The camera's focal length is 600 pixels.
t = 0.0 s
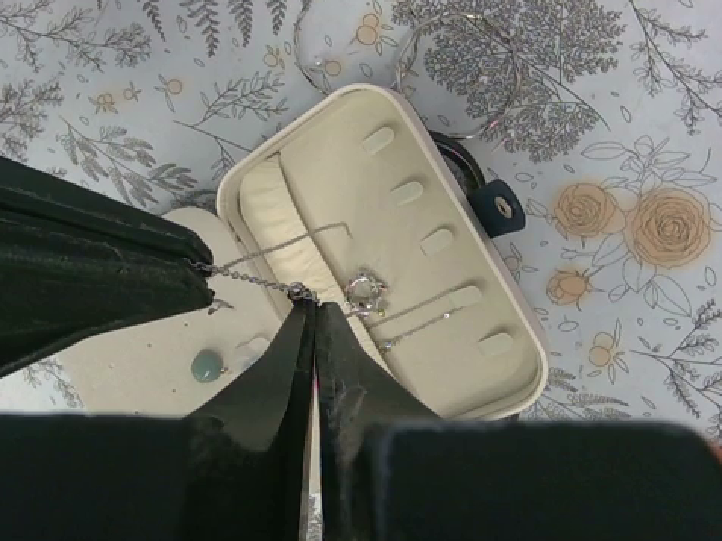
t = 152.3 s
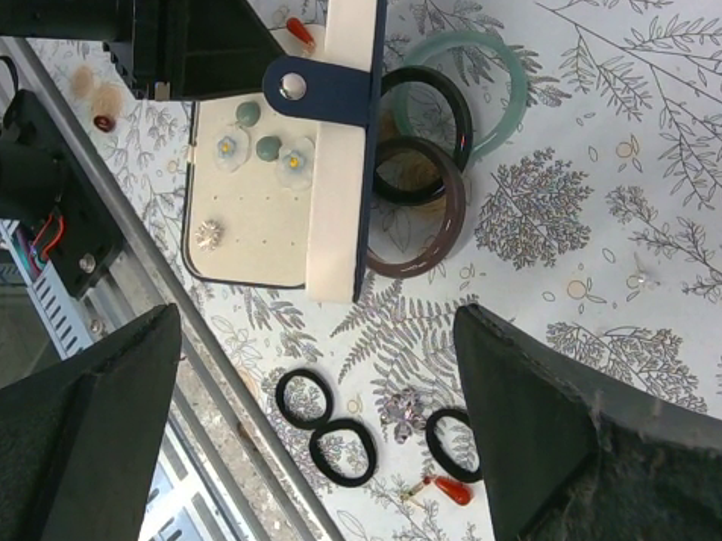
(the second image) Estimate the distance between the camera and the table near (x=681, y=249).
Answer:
28.3cm
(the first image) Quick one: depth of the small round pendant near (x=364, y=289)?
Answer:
28.5cm
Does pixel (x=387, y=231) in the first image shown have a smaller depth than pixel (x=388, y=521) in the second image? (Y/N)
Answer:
Y
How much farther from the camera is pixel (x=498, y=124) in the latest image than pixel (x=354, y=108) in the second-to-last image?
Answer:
5.5cm
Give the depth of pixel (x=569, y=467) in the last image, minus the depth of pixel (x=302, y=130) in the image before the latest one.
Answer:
-18.8cm
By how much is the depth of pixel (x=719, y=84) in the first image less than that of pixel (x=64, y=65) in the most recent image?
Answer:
20.2cm
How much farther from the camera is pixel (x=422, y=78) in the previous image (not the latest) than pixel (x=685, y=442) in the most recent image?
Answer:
23.8cm
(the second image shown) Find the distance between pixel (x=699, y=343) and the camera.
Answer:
28.0cm
